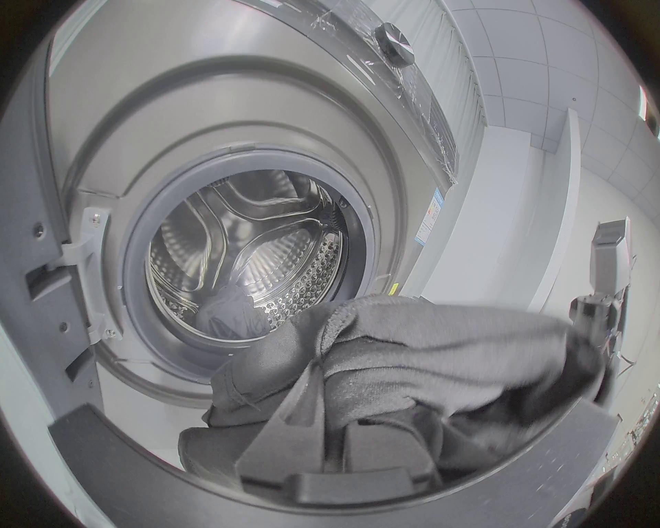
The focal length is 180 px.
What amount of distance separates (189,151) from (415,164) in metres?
0.277

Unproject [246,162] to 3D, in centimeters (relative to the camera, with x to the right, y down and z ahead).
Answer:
(-6.6, -8.0, 12.3)

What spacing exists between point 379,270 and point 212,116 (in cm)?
30.8

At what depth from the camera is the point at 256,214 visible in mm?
408

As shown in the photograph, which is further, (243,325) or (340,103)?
(243,325)

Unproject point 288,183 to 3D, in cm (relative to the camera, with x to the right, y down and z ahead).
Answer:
(-11.0, -21.1, 44.3)

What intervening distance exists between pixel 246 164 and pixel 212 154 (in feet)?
0.091

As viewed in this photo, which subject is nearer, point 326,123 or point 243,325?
point 326,123

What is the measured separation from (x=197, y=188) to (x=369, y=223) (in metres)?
0.201

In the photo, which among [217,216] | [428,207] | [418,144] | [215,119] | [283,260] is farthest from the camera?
[283,260]

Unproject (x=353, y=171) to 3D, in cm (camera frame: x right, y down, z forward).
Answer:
(2.8, -10.6, 19.1)

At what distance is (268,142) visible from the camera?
12.6cm

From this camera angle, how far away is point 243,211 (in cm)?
38.6

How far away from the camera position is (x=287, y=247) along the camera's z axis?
1.746ft

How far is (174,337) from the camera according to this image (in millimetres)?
181

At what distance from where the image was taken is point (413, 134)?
199 millimetres

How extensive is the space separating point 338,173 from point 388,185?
0.089 m

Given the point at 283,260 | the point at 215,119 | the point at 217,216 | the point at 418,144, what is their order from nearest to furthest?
the point at 215,119 < the point at 418,144 < the point at 217,216 < the point at 283,260

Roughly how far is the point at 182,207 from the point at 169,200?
1.013 feet

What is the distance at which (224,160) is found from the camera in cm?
11.2

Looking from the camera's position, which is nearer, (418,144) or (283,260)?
(418,144)

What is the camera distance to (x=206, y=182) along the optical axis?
112 millimetres

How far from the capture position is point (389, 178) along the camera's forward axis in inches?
8.76
